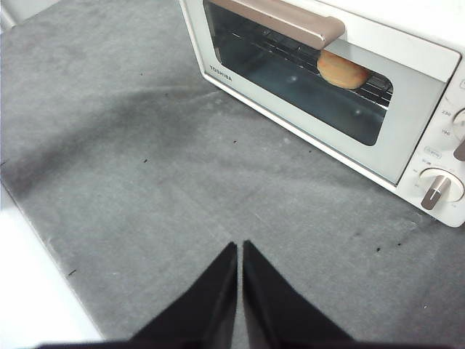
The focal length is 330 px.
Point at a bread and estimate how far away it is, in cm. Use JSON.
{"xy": [341, 70], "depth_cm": 30.0}
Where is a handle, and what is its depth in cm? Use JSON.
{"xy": [290, 20], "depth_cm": 24.9}
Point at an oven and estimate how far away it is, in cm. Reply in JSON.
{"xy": [407, 95], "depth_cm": 24.8}
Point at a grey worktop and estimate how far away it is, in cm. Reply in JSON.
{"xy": [146, 182], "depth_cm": 42.1}
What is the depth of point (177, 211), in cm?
39.2
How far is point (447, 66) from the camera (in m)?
0.21
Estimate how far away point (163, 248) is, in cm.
36.9
